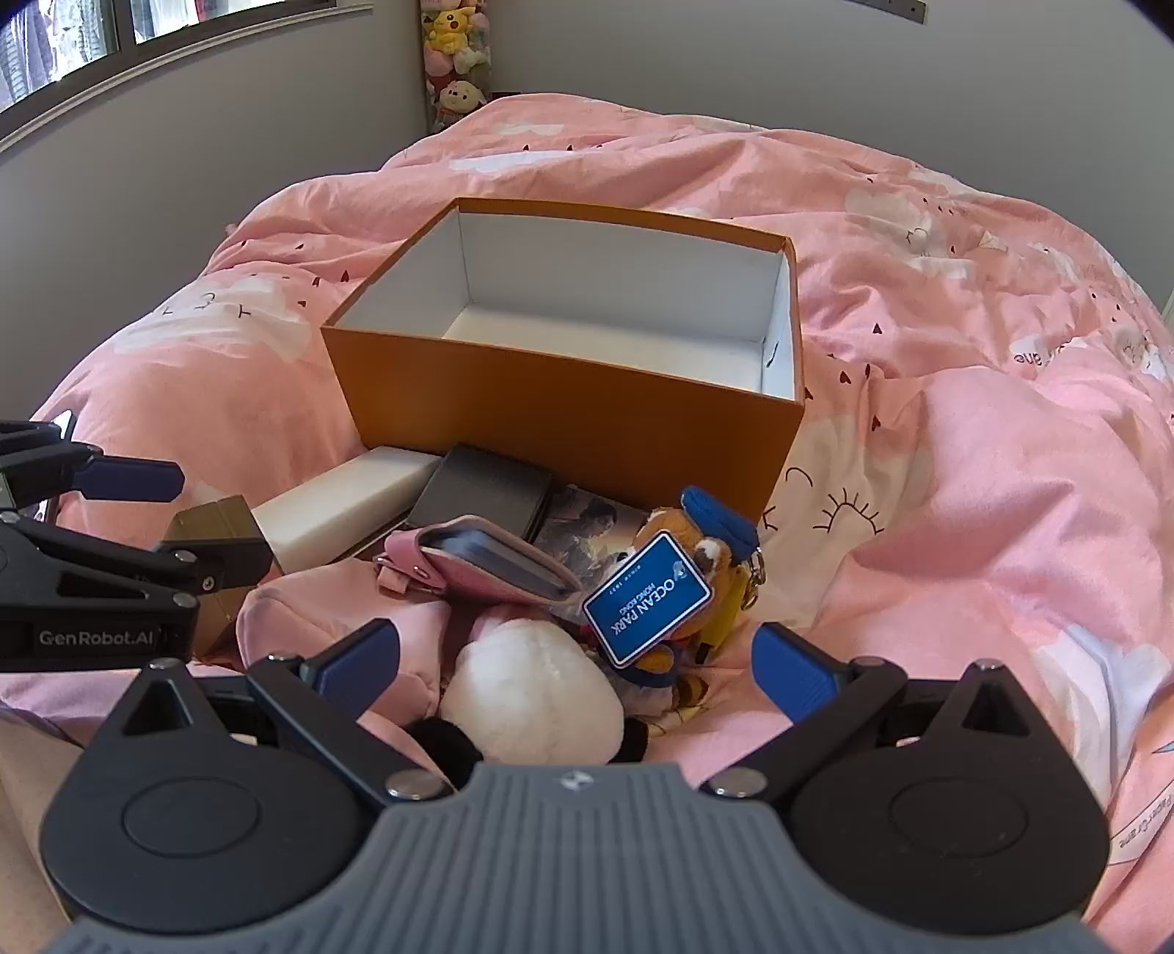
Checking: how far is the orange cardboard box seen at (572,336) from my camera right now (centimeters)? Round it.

49 centimeters

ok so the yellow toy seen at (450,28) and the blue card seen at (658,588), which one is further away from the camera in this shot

the yellow toy

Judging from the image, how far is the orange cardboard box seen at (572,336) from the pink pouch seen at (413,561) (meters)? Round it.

0.29 meters

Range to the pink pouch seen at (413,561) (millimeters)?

265 millimeters

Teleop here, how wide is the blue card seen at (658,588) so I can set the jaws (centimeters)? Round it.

4 centimeters

